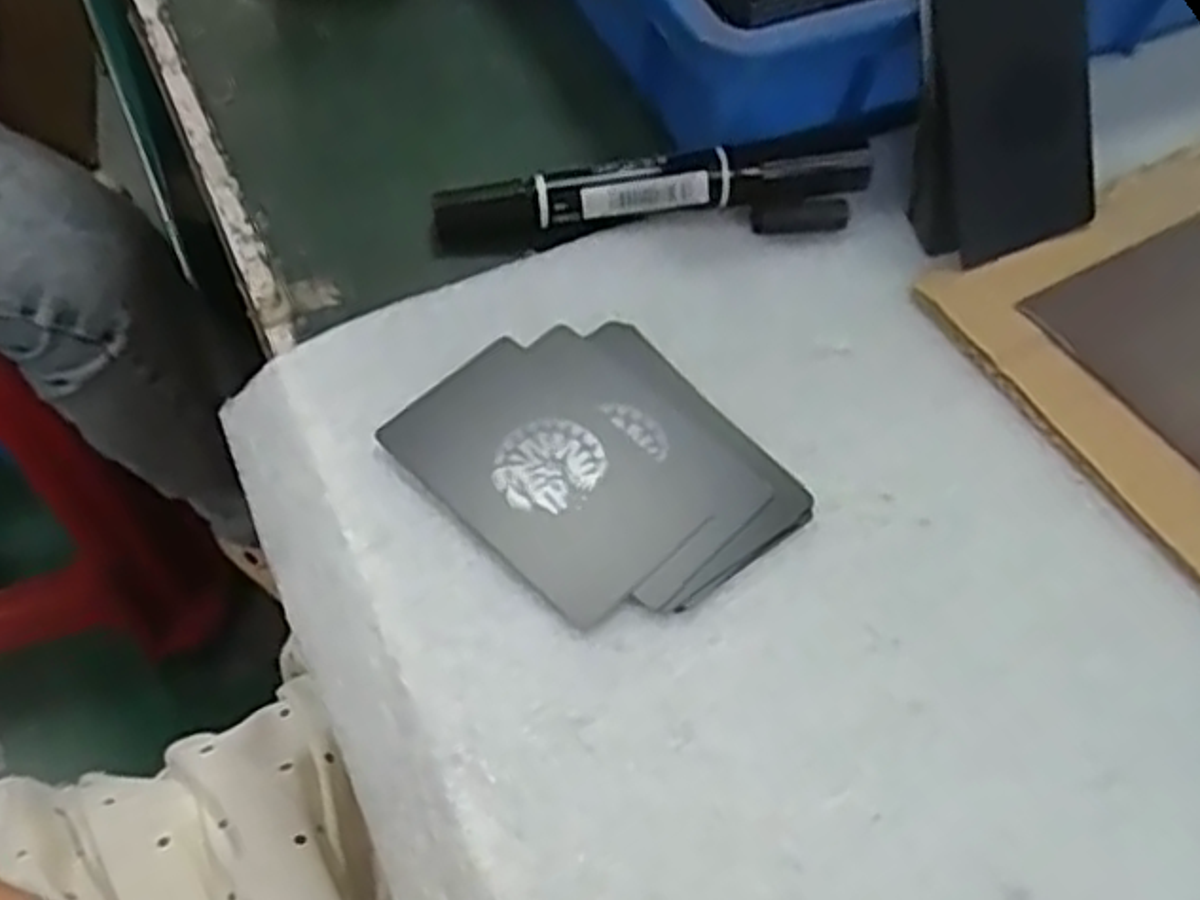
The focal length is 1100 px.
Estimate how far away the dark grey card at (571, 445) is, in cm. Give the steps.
Endpoints: (458, 368), (656, 566)
Real size ≈ 8.0 cm
Size in pixels = √((656 − 458)² + (566 − 368)²) = 280 px
Depth = focal length × real size ÷ size in pixels = 1100 × 8.0 ÷ 280 = 31.4 cm
